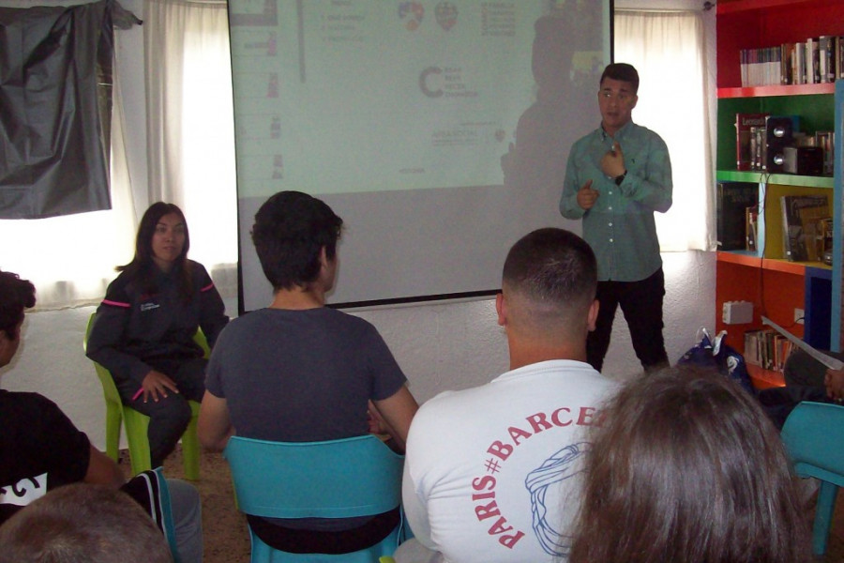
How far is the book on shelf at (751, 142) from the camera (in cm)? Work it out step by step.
Opposite edges: (751, 113), (751, 170)
Actual size ≈ 31.2 cm
Apparent size = 170 − 113 = 57 px
Focal length ≈ 840 px
Distance from the camera = focal length × actual size / apparent size = 840 × 31.2 / 57 = 459.8 cm
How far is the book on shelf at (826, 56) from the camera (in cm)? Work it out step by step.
Opposite edges: (826, 36), (826, 82)
Actual size ≈ 22.0 cm
Apparent size = 82 − 36 = 46 px
Distance from the camera = focal length × actual size / apparent size = 840 × 22.0 / 46 = 401.7 cm
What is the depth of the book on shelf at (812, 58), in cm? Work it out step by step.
Opposite edges: (812, 38), (813, 84)
Actual size ≈ 22.0 cm
Apparent size = √((813 − 812)² + (84 − 38)²) = 46 px
Distance from the camera = focal length × actual size / apparent size = 840 × 22.0 / 46 = 401.7 cm
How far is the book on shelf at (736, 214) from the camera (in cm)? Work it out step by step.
Opposite edges: (737, 181), (735, 250)
Actual size ≈ 38.5 cm
Apparent size = √((737 − 735)² + (250 − 181)²) = 69 px
Distance from the camera = focal length × actual size / apparent size = 840 × 38.5 / 69 = 468.7 cm
